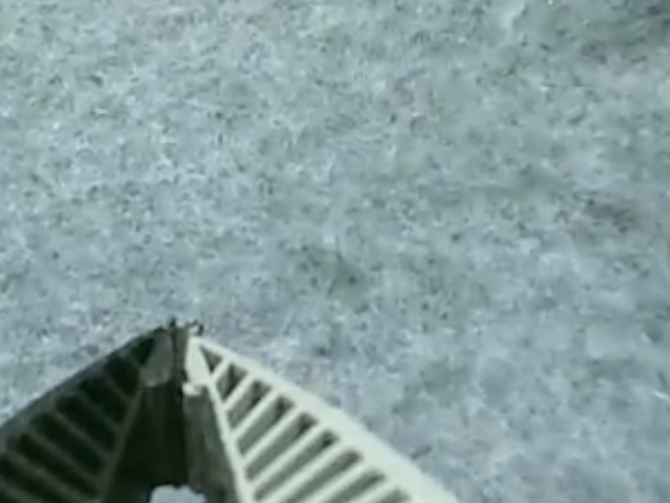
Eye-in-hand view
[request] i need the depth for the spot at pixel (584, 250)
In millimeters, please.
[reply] About 149 mm.
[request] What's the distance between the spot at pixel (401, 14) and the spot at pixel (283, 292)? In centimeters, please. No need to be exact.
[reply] About 5 cm.
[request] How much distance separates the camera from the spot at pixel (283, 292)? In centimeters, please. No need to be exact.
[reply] About 15 cm.
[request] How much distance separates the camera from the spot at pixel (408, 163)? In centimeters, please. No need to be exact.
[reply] About 15 cm.
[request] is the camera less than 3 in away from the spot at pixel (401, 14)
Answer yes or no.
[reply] No.
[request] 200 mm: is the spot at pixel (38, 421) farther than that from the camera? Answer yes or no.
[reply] No.
